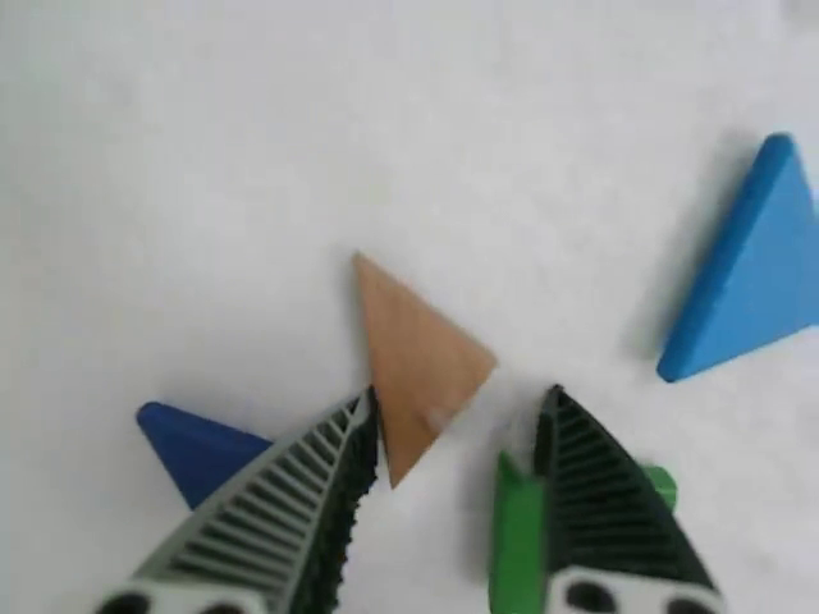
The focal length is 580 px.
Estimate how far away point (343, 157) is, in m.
0.116
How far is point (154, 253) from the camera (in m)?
0.124
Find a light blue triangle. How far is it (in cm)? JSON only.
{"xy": [755, 274], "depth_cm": 10.9}
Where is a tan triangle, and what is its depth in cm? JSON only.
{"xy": [416, 365], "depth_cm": 12.3}
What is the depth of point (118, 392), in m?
0.134
